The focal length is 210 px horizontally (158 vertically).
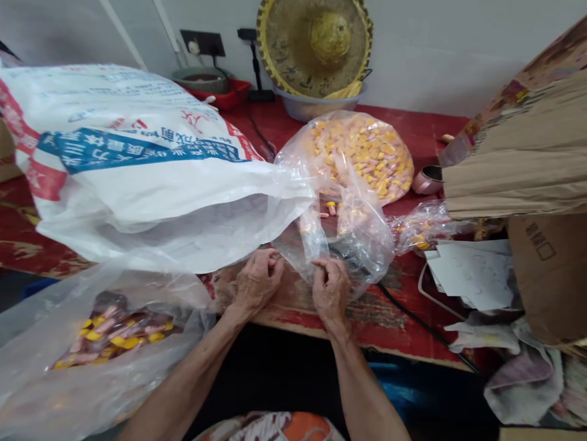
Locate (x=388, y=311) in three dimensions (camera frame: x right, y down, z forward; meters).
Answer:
(0.181, 0.229, 0.374)

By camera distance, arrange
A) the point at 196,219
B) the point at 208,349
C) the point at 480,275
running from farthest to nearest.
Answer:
the point at 196,219 → the point at 480,275 → the point at 208,349

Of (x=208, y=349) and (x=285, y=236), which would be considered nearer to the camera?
(x=208, y=349)

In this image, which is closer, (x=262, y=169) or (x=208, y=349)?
(x=208, y=349)

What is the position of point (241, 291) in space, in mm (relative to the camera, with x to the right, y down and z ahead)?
(-91, 165, 363)

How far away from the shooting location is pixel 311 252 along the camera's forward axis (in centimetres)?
43.6

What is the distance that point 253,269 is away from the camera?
360 millimetres

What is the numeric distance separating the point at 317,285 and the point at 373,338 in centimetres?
15.8

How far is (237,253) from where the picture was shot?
45.3 cm

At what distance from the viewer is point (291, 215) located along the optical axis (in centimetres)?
47.5

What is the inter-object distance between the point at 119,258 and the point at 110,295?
18.3cm

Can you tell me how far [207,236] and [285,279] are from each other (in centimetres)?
22.3

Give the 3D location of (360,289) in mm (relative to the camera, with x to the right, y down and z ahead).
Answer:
(128, 175, 382)

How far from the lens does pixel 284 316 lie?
37.3 centimetres

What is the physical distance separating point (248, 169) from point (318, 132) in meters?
0.350

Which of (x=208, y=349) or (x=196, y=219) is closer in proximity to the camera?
(x=208, y=349)

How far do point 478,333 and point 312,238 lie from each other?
0.347 m

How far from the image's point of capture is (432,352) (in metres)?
0.332

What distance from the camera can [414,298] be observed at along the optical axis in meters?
0.387

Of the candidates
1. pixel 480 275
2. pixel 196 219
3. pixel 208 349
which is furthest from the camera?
pixel 196 219

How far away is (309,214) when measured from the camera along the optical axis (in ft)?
1.594

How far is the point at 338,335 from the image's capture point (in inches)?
12.28

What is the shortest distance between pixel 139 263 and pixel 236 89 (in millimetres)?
946
